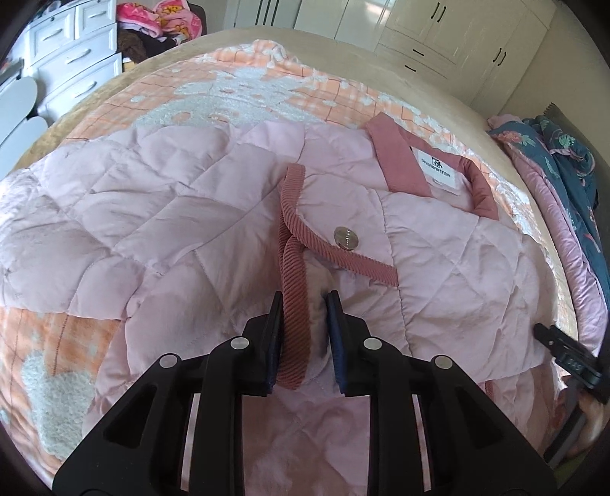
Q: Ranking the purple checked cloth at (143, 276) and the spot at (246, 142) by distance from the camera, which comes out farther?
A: I can't find the purple checked cloth in this picture.
Q: Is the metal snap button farther from the camera than the spot at (218, 201)?
A: Nope.
Q: Do you have the pale pink quilted jacket in sight?
A: Yep.
